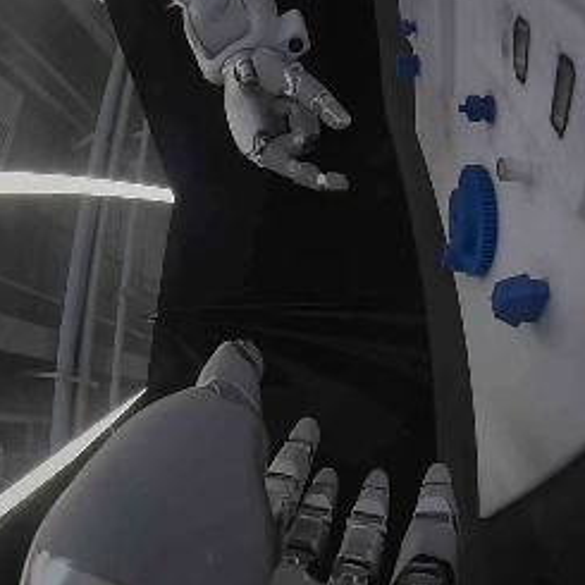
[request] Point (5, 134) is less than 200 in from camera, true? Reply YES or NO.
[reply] YES
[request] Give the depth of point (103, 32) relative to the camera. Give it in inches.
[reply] Around 107.4 in.
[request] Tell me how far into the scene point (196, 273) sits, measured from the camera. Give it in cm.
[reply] The camera is 143.3 cm from point (196, 273).
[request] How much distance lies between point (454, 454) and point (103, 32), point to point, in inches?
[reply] Approximately 156.1 in.
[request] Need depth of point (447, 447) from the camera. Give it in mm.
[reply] The depth is 292 mm.
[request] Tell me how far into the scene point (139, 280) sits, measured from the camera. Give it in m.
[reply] I'd estimate 2.520 m.
